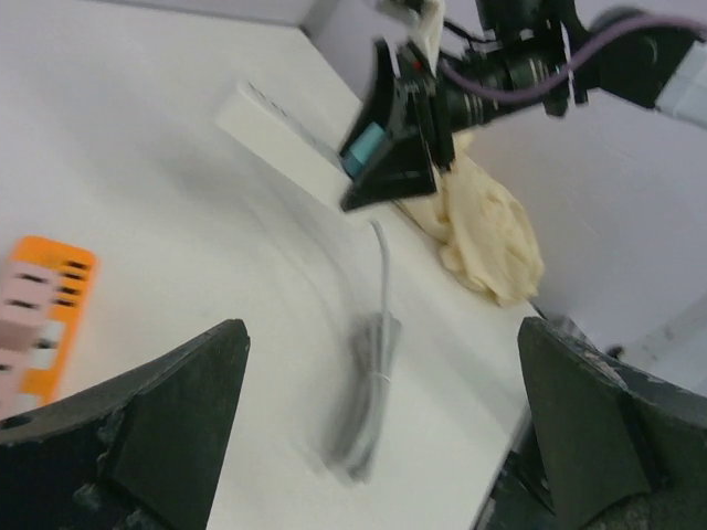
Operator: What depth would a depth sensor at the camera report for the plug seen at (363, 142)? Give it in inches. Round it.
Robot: 15 inches
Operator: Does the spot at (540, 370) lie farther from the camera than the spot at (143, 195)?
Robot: nope
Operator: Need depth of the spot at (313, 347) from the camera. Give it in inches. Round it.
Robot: 18 inches
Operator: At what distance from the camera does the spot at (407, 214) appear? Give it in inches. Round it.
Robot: 28 inches
